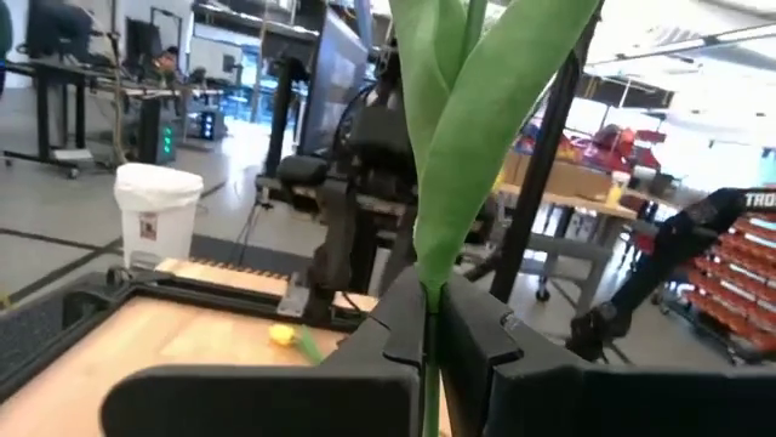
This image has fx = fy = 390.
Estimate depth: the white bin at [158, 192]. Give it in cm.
235.0 centimetres
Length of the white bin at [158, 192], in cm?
58.5 centimetres
